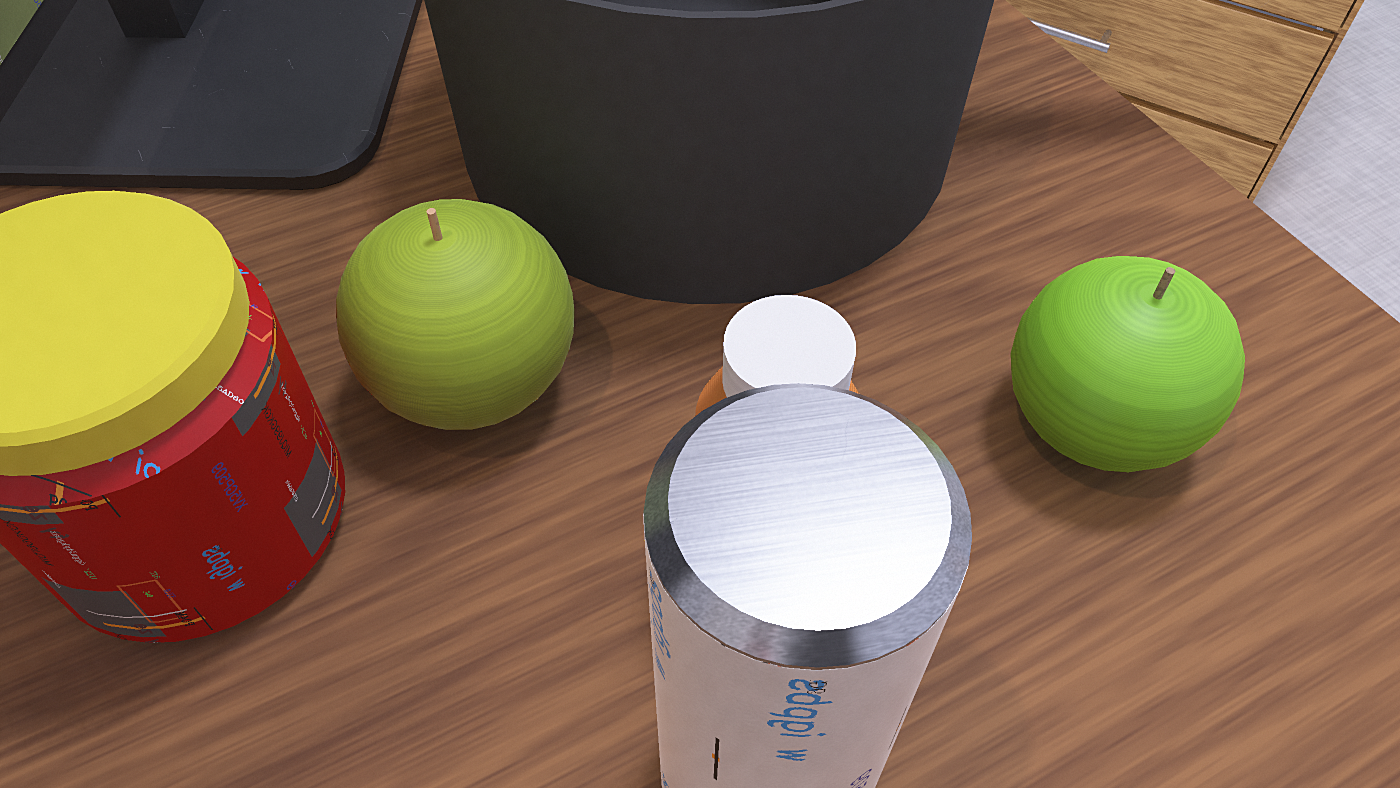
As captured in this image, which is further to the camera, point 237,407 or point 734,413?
point 237,407

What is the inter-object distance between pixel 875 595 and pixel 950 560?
0.046 feet

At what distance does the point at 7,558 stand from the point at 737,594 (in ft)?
0.85

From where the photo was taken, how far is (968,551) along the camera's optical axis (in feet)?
0.56

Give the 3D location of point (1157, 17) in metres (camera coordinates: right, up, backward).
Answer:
(0.522, 0.430, -1.235)

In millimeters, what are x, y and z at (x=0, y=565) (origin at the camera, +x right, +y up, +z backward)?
(-203, -50, -314)

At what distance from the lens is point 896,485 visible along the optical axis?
174 mm

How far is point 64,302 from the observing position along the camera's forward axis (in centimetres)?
24.6

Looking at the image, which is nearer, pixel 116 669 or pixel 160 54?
pixel 116 669

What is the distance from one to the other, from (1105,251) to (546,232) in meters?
0.20

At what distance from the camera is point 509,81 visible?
326mm

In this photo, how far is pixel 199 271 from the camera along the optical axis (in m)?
0.25

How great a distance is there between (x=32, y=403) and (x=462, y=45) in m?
0.17

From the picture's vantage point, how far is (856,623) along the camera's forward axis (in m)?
0.16

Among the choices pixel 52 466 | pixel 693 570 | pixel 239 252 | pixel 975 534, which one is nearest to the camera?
pixel 693 570

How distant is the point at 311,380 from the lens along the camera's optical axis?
0.36 meters

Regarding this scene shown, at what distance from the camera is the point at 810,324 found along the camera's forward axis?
0.25m

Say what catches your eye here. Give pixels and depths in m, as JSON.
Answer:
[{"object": "jar", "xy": [152, 421], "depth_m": 0.237}]
